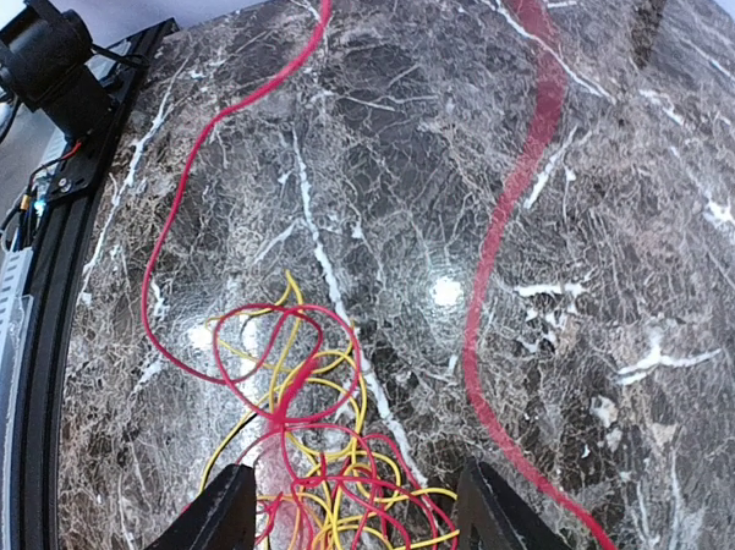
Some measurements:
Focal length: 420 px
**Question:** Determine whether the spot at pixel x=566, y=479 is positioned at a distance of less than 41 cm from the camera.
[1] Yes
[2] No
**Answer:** 1

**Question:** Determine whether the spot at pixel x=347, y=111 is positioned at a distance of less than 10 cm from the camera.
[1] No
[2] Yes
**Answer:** 1

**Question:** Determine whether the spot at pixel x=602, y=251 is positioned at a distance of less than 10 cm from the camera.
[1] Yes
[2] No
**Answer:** 2

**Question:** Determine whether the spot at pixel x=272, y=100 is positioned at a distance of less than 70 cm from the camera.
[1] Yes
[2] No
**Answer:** 1

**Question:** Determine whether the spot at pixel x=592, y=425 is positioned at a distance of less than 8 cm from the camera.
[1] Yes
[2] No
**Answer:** 2

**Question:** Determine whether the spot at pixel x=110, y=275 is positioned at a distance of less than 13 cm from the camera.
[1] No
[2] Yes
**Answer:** 1

